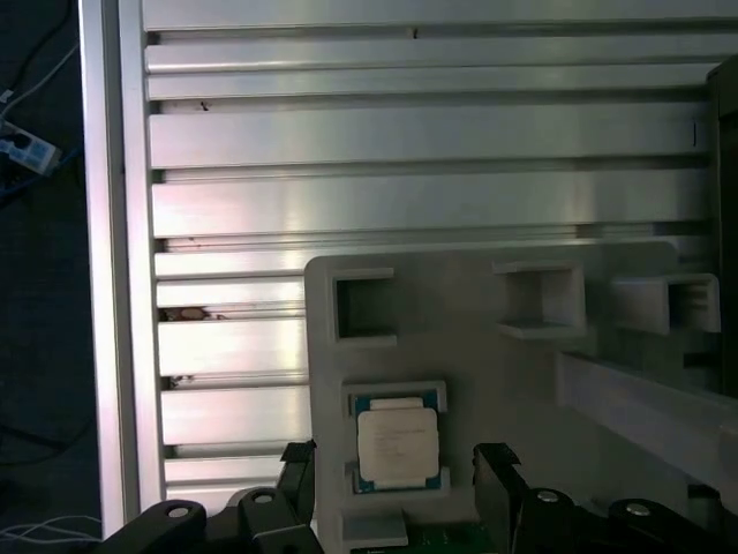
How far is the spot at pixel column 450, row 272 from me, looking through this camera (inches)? 10.2 in or so.
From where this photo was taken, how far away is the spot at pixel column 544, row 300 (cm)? The camera is 25.6 cm from the spot at pixel column 544, row 300.
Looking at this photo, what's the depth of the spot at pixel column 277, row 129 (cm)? 26.2 cm.
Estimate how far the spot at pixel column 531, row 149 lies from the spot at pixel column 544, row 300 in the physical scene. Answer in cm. Around 8.9 cm, point to point.
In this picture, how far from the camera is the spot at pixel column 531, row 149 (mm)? Around 266 mm.
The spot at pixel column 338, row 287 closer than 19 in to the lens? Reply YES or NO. YES
